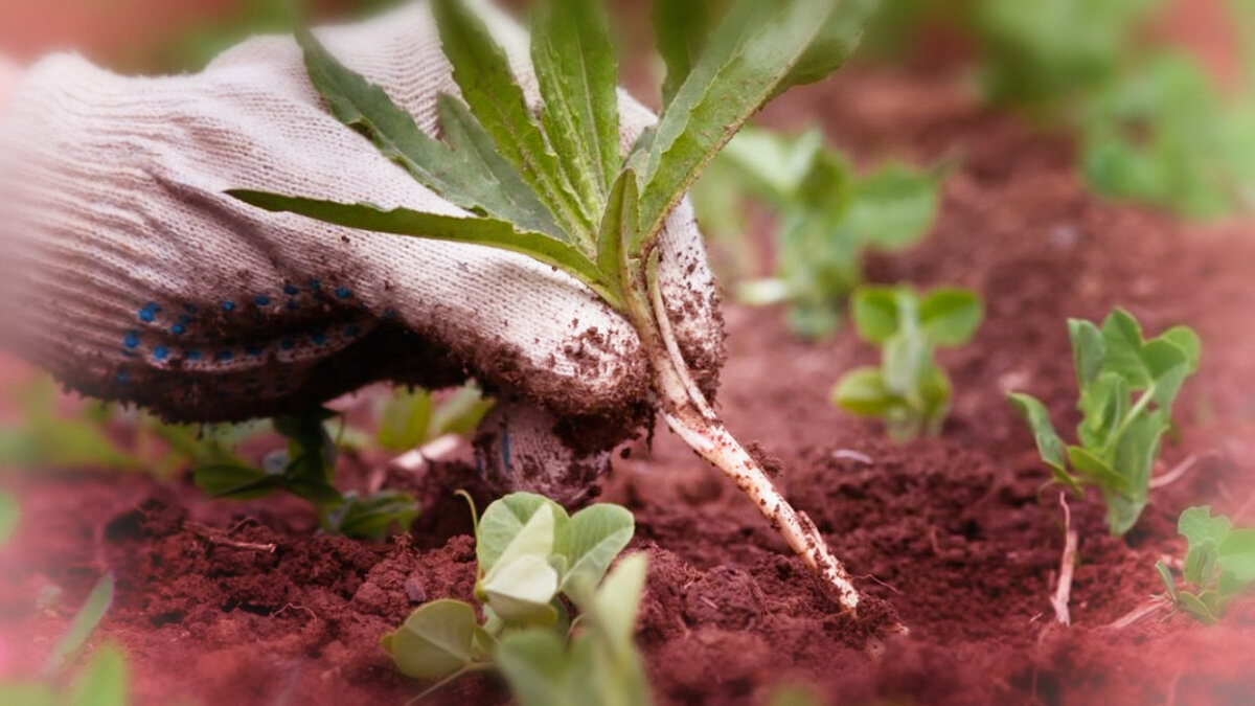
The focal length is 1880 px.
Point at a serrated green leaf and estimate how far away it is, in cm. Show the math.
Pixel: (441, 231)
Edges: (231, 194), (619, 299)
Apparent size = √((619 − 231)² + (299 − 194)²) = 402 px
True size ≈ 8.3 cm
Depth = focal length × true size ÷ apparent size = 1880 × 8.3 ÷ 402 = 38.8 cm
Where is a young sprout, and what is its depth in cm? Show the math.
Pixel: (535, 608)
Edges: (393, 658), (644, 570)
Apparent size = √((644 − 393)² + (658 − 570)²) = 266 px
True size ≈ 5.2 cm
Depth = focal length × true size ÷ apparent size = 1880 × 5.2 ÷ 266 = 36.8 cm
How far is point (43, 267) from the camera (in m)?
0.452
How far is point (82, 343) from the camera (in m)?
0.456
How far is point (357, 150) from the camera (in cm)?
43.5
